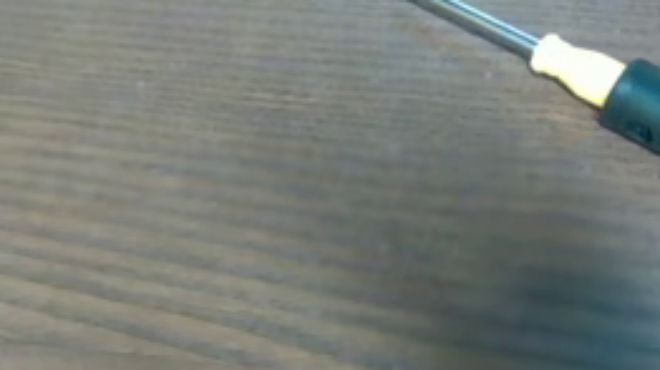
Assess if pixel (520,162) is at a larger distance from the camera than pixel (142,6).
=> no
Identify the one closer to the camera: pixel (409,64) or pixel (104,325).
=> pixel (104,325)
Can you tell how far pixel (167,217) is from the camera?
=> 21.6 centimeters
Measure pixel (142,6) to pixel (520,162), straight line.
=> 12.8 centimeters
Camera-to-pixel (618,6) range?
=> 23.9 centimeters
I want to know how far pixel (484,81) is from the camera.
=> 23.0 centimeters
